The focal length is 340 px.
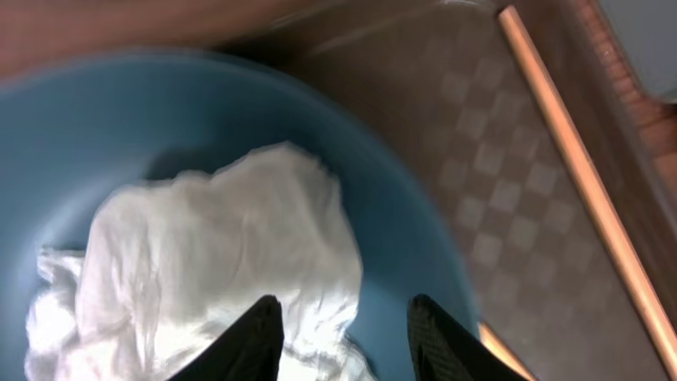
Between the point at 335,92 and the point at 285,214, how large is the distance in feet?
0.207

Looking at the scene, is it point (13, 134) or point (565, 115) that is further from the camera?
point (565, 115)

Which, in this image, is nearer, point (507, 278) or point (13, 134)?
point (13, 134)

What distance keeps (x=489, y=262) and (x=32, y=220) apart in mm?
188

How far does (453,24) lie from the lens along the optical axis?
157 millimetres

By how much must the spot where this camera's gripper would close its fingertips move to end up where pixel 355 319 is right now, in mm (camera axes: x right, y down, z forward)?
(7, 19, 45)

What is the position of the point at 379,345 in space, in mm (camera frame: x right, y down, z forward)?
(15, 62, 138)

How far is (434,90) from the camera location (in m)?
0.155

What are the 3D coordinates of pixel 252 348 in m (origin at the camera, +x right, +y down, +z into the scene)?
(-0.019, 0.033, 0.072)

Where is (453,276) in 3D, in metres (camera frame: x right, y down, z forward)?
(0.034, 0.026, 0.104)

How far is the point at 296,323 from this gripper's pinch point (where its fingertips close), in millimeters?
41

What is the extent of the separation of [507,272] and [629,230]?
5.6 cm

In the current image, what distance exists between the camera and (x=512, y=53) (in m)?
0.156

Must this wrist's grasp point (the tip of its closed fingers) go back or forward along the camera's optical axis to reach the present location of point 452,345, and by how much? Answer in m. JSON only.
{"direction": "back", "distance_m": 0.032}

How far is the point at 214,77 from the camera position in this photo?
0.111 meters

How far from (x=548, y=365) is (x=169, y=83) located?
0.607 ft

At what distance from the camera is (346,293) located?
12.9 cm

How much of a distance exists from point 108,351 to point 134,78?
0.100m

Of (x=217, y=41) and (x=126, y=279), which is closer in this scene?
(x=126, y=279)

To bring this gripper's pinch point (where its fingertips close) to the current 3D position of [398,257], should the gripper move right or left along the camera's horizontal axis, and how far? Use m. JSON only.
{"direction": "right", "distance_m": 0.021}

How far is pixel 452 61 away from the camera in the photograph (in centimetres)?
15.6

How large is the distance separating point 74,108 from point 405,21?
0.137m

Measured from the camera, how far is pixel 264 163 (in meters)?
0.129

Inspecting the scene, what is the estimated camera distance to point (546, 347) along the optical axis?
0.145 meters

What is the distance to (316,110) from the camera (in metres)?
0.108
